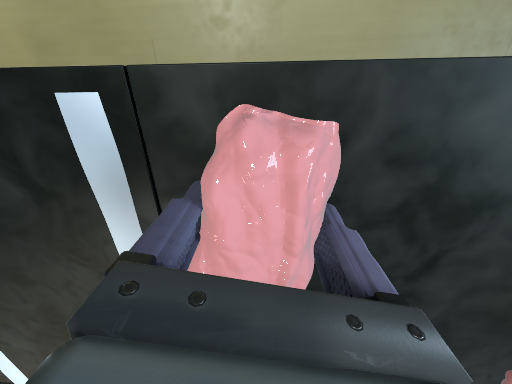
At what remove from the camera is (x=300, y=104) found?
13.8 centimetres

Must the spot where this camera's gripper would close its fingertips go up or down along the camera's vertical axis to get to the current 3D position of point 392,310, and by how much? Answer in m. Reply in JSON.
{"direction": "down", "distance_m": 0.023}

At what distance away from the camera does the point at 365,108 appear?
138mm

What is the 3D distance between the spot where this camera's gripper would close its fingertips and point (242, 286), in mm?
92

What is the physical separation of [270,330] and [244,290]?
0.041 feet

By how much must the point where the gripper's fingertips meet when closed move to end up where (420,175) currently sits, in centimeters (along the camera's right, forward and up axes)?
(11.7, 0.4, 2.5)

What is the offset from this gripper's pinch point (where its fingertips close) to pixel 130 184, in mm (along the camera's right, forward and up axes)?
(-103, 14, 18)

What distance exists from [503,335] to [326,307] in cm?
33.0

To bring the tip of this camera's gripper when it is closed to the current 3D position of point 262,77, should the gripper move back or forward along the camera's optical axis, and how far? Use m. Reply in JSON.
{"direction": "back", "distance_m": 0.021}

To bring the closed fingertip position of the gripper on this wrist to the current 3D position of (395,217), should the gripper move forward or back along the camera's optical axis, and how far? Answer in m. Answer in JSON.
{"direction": "forward", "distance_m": 0.020}

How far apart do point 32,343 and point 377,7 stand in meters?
1.116

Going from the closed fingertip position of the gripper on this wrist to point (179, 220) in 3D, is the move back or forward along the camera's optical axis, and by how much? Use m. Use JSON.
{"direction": "back", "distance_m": 0.053}

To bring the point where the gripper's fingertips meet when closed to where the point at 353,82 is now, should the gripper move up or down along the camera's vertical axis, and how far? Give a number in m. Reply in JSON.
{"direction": "up", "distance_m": 0.080}

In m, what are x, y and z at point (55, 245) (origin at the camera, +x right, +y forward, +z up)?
(-0.185, 0.197, -0.049)

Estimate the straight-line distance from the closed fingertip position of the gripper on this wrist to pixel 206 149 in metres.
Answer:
0.059

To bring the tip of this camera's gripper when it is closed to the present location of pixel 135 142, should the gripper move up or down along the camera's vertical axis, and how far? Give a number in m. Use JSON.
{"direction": "up", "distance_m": 0.048}

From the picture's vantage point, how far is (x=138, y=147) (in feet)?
0.505

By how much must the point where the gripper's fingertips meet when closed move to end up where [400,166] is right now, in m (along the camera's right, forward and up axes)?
(0.100, 0.002, 0.031)

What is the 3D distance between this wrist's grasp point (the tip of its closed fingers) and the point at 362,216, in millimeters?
85

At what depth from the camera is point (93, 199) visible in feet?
0.571
